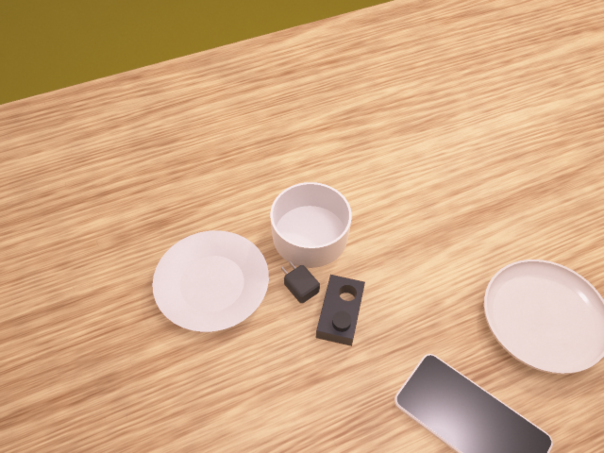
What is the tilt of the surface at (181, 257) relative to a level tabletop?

~21°

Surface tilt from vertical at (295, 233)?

~90°

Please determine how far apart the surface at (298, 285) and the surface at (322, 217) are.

~12.2 cm

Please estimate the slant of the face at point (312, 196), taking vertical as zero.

~2°

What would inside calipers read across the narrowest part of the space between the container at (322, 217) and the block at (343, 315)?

~2.4 cm

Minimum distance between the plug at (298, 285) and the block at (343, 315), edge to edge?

~0.9 cm

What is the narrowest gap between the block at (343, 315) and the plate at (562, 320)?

~14.5 cm

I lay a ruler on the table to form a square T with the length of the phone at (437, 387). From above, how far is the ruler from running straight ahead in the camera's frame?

~39°

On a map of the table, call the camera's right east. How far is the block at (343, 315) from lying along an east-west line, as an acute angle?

~76°

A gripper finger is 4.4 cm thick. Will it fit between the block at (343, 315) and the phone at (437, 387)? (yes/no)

Yes

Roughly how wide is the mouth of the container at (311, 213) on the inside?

~9.7 cm

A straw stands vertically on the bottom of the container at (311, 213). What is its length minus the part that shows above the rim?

~4.6 cm

